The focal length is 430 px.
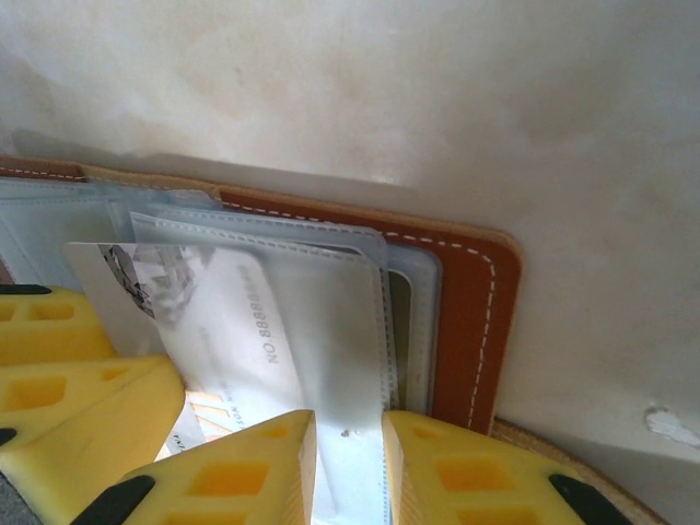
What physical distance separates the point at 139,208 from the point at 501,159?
0.072m

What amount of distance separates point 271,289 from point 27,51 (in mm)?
80

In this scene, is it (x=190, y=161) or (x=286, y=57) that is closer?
(x=286, y=57)

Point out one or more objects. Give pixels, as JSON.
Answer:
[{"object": "clear sleeve", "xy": [328, 328]}]

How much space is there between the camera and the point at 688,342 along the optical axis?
62 millimetres

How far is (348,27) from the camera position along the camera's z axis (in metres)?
0.062

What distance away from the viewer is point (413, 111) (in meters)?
0.063

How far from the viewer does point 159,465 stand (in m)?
0.067

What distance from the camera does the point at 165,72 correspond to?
81 mm

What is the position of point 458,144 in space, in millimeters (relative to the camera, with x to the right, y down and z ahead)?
(16, -18, 63)

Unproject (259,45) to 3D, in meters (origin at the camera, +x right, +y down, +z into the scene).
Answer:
(-0.015, -0.036, 0.069)

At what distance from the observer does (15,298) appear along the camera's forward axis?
11.3 cm

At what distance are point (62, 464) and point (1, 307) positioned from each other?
0.178ft

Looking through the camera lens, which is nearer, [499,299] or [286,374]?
[499,299]

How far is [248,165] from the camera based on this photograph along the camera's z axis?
0.273ft

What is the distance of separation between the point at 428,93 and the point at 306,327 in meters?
0.047

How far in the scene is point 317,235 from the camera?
2.84 inches

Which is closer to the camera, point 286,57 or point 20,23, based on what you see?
point 286,57
